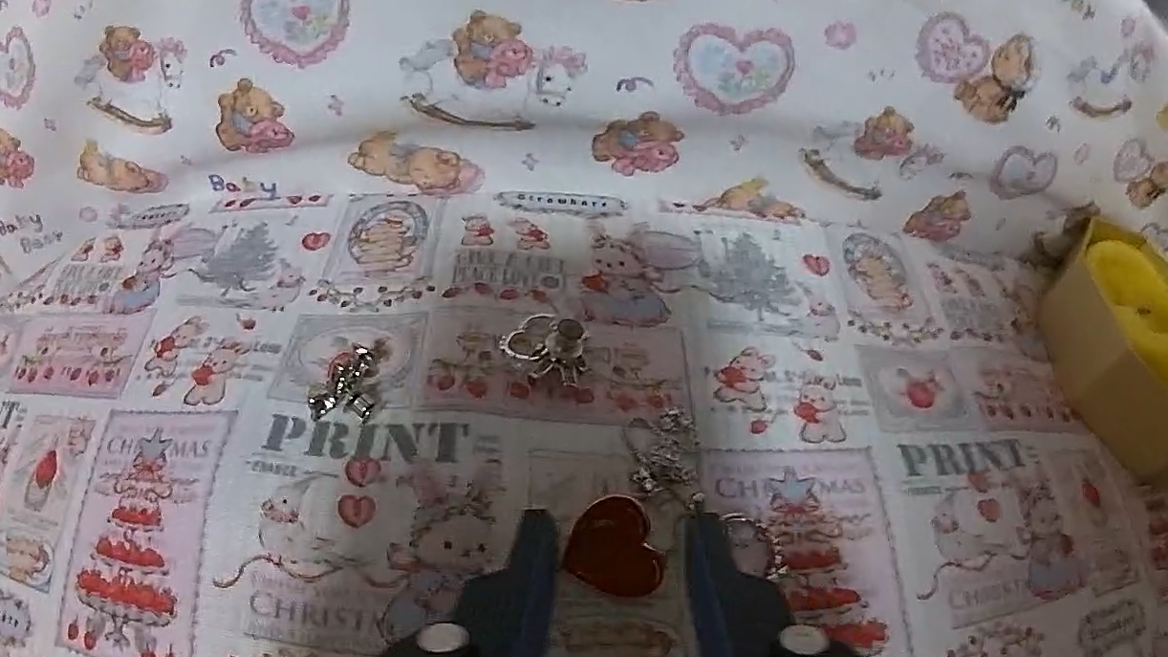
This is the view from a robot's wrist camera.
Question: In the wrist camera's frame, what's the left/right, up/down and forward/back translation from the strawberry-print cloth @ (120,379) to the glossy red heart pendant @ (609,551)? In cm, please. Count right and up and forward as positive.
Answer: [15.2, -3.8, -0.9]

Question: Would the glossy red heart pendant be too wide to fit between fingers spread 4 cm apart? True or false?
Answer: False.

